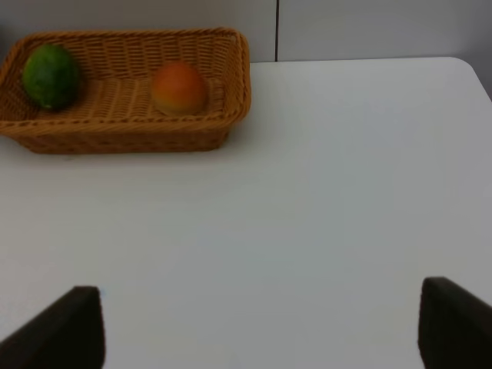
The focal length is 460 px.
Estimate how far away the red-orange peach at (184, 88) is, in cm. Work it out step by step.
Actual size ≈ 6.5 cm
Opposite edges: (151, 88), (206, 88)
Size in pixels = 206 − 151 = 55 px
Depth = focal length × actual size / size in pixels = 460 × 6.5 / 55 = 54.4 cm
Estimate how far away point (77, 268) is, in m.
0.436
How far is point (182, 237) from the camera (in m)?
0.457
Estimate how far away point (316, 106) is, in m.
0.598
